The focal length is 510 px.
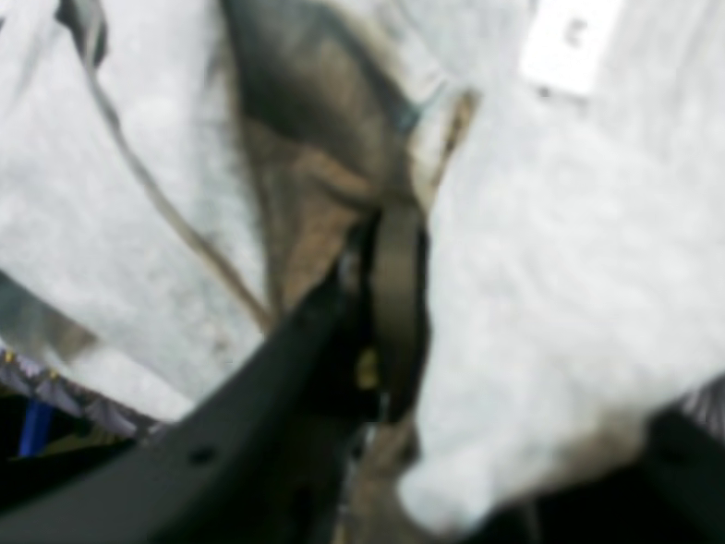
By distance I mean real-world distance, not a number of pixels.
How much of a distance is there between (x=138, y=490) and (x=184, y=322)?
0.225 ft

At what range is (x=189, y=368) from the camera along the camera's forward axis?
0.13 meters

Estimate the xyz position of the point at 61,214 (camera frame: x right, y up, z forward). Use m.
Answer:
(-0.074, 0.014, 0.140)

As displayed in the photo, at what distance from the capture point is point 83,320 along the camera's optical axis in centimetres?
14.8

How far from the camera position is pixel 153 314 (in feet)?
0.42

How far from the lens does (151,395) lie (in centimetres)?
17.5

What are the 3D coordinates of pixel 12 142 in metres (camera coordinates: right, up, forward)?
(-0.091, 0.034, 0.150)

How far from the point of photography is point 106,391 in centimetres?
19.0

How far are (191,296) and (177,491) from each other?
0.218ft

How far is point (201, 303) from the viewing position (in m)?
0.12

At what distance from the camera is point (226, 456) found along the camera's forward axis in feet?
0.20

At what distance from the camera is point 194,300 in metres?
0.12

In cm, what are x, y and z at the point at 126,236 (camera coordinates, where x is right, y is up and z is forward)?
(-5.3, 0.8, 12.5)

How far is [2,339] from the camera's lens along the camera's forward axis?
240mm

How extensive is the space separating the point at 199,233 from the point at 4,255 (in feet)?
0.27
